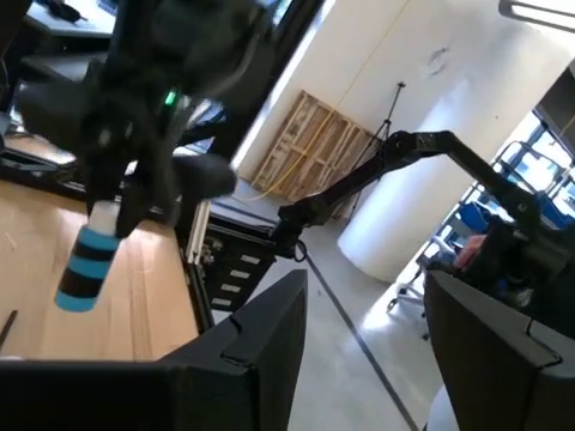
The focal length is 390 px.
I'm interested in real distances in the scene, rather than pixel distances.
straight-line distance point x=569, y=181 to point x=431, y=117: 251 cm
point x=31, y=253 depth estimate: 54 cm
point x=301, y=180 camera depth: 391 cm
